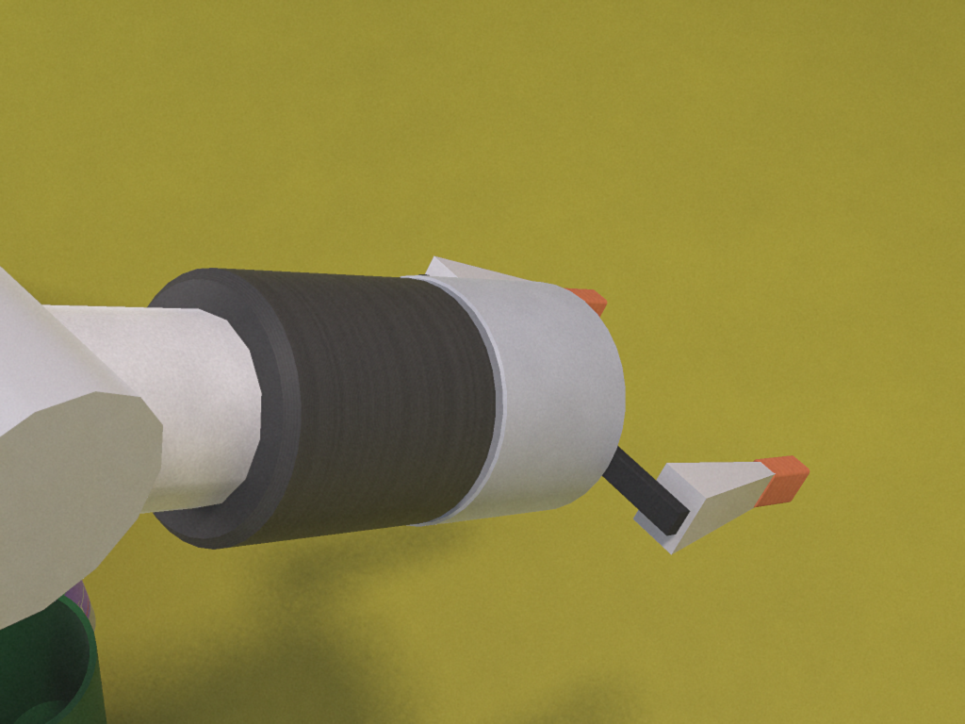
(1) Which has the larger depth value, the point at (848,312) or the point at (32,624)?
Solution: point at (848,312)
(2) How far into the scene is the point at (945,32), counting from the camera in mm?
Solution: 1020
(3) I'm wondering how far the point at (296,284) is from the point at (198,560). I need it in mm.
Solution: 411
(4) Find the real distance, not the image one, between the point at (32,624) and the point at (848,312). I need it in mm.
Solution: 480
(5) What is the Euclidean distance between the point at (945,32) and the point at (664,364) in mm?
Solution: 348
